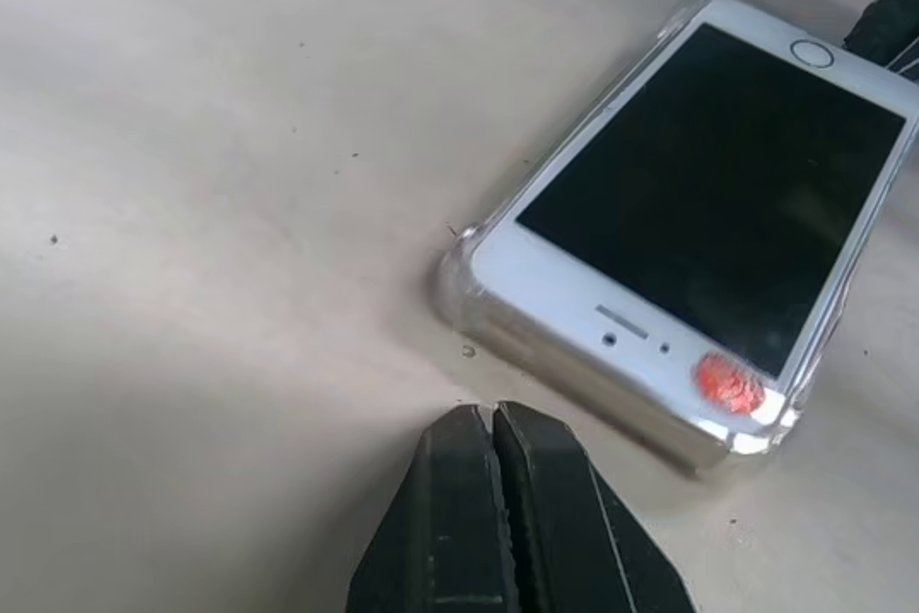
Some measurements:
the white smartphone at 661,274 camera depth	4 inches
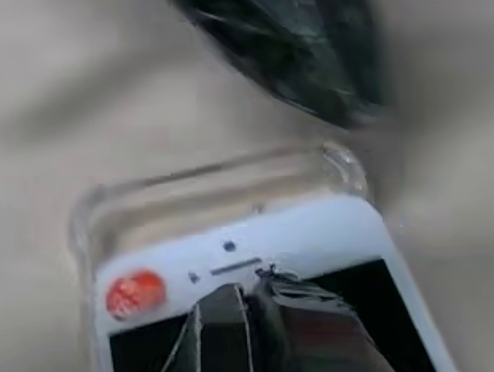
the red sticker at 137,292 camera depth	4 inches
